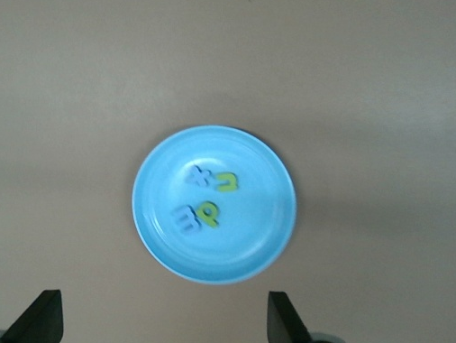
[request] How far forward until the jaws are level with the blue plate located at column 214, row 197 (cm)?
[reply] About 28.3 centimetres.
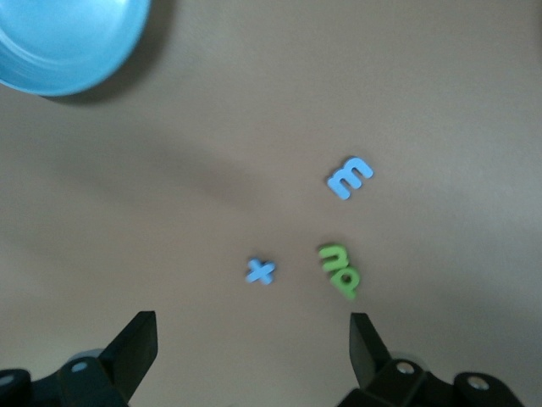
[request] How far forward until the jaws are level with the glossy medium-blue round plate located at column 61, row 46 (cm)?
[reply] About 13.5 centimetres.
